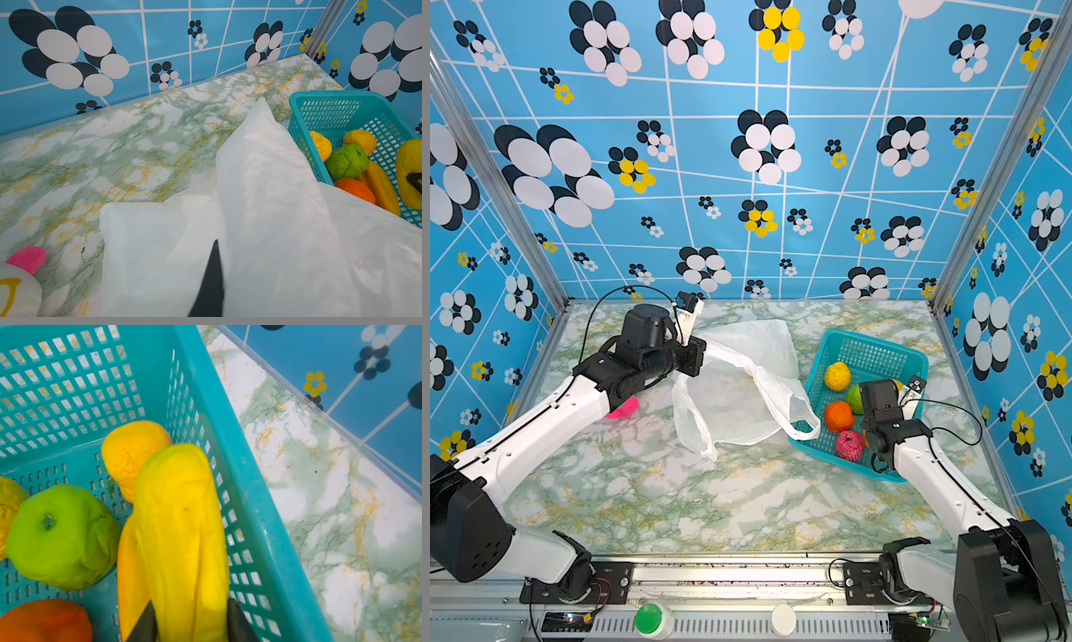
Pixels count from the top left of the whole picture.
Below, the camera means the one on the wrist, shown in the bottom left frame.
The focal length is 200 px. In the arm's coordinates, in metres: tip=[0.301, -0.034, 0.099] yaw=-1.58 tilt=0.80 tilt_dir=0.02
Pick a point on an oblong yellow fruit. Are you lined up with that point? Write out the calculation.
Oblong yellow fruit: at (183, 524)
Where the gripper would land if lowered straight down: (187, 608)
Gap right in the image ~ 0.000 m
Gap up in the image ~ 0.032 m
Image right, in the arm's axes = (cos(yaw), sin(yaw)) = (cos(-1.58), sin(-1.58)) = (-0.009, -1.000)
Image up, in the arm's axes = (-sin(yaw), cos(yaw)) = (1.000, -0.009)
Move = gap right * image right + gap up * image up = 0.000 * (-0.009, -1.000) + 0.032 * (1.000, -0.009) = (0.032, 0.000) m
Target = tip + move = (0.301, -0.034) + (0.032, 0.000) = (0.333, -0.034) m
Length of the move = sqrt(0.032**2 + 0.000**2) = 0.032 m
Lined up (within 0.02 m)? 0.032 >= 0.02, so no
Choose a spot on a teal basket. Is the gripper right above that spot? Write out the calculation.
Teal basket: at (213, 416)
Where the gripper would land if lowered straight down: (187, 608)
Gap right in the image ~ 0.014 m
Gap up in the image ~ 0.087 m
Image right, in the arm's axes = (cos(yaw), sin(yaw)) = (cos(-1.58), sin(-1.58)) = (-0.009, -1.000)
Image up, in the arm's axes = (-sin(yaw), cos(yaw)) = (1.000, -0.009)
Move = gap right * image right + gap up * image up = 0.014 * (-0.009, -1.000) + 0.087 * (1.000, -0.009) = (0.087, -0.015) m
Target = tip + move = (0.301, -0.034) + (0.087, -0.015) = (0.388, -0.049) m
Length of the move = sqrt(0.087**2 + (-0.015)**2) = 0.088 m
Lined up (within 0.02 m)? 0.088 >= 0.02, so no
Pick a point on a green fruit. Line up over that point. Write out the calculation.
Green fruit: at (63, 536)
Where the gripper would land if lowered straight down: (187, 608)
Gap right in the image ~ -0.077 m
Gap up in the image ~ 0.035 m
Image right, in the arm's axes = (cos(yaw), sin(yaw)) = (cos(-1.58), sin(-1.58)) = (-0.009, -1.000)
Image up, in the arm's axes = (-sin(yaw), cos(yaw)) = (1.000, -0.009)
Move = gap right * image right + gap up * image up = -0.077 * (-0.009, -1.000) + 0.035 * (1.000, -0.009) = (0.036, 0.077) m
Target = tip + move = (0.301, -0.034) + (0.036, 0.077) = (0.337, 0.043) m
Length of the move = sqrt(0.036**2 + 0.077**2) = 0.085 m
Already lined up (within 0.02 m)? 0.085 >= 0.02, so no
